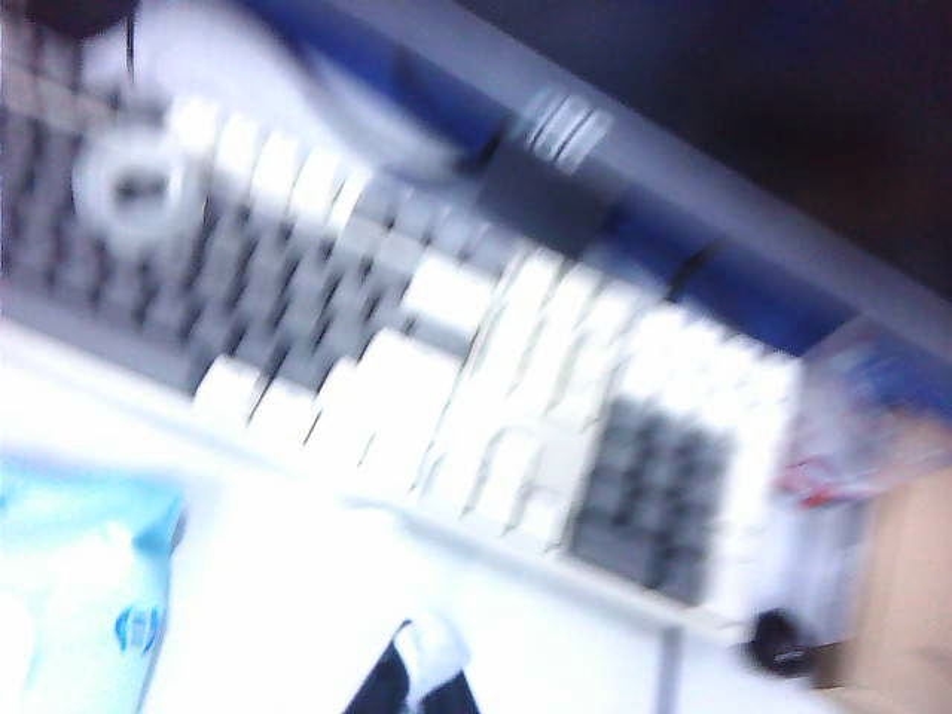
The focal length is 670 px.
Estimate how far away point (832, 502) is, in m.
0.344
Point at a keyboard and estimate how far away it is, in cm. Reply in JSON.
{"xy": [557, 420], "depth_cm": 29.8}
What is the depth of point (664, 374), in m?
0.314
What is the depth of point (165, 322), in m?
0.276
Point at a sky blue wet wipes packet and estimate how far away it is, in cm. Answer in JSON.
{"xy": [87, 534], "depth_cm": 22.4}
